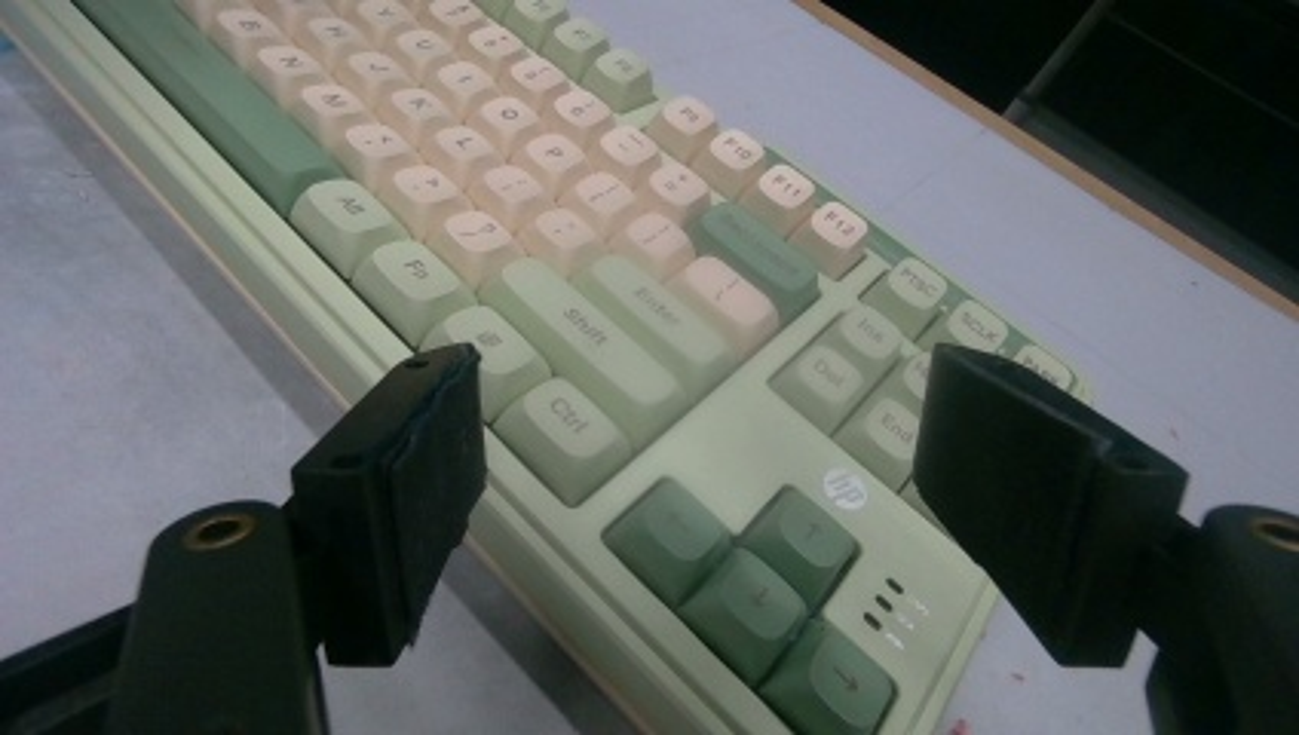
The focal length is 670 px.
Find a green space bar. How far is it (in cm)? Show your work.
Position in the image: (222, 102)
Edges: (184, 112), (232, 65)
Size in the image = √((232 - 184)² + (112 - 65)²) = 67 px
Physical size ≈ 1.7 cm
Distance from the camera = focal length × physical size / size in the image = 670 × 1.7 / 67 = 17.0 cm
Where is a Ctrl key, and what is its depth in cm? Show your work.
Position in the image: (562, 436)
Edges: (525, 399), (605, 479)
Size in the image = √((605 - 525)² + (479 - 399)²) = 113 px
Physical size ≈ 2.2 cm
Distance from the camera = focal length × physical size / size in the image = 670 × 2.2 / 113 = 13.0 cm
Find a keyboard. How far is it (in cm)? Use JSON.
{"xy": [436, 169], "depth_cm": 16.3}
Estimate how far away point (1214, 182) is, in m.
1.31
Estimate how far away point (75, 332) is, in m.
0.14
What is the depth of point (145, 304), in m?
0.15
